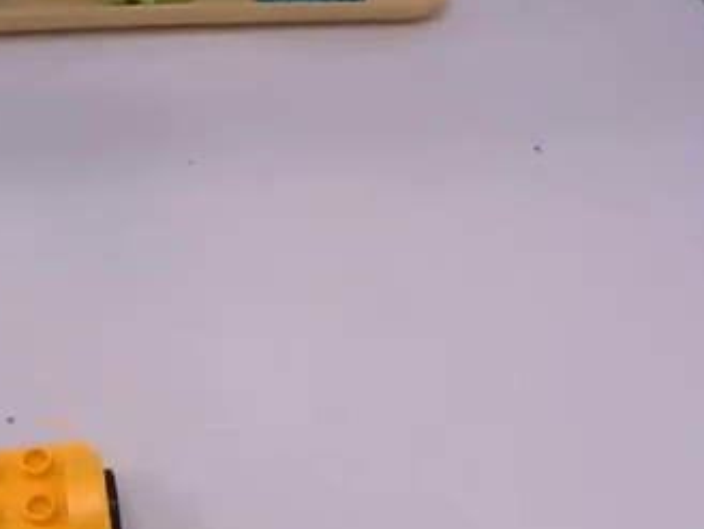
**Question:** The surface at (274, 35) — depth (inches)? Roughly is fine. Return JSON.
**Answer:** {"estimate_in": 19}

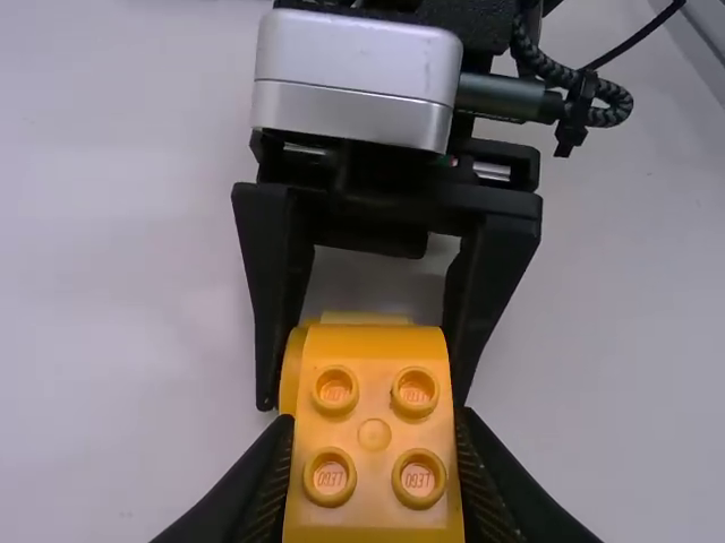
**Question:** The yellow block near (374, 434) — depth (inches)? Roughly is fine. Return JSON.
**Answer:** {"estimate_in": 3}

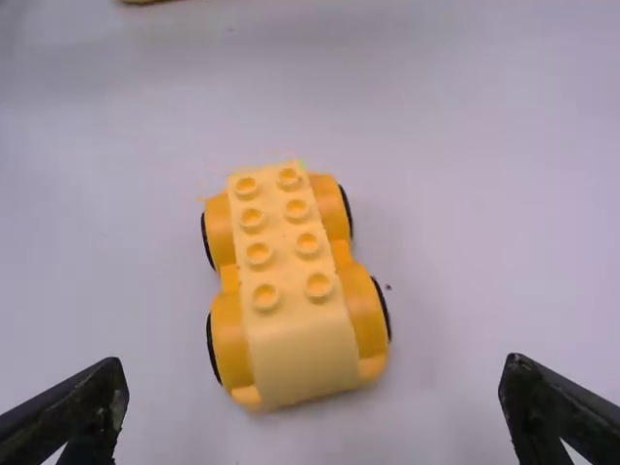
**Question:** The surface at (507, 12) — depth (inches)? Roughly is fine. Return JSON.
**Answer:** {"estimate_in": 12}

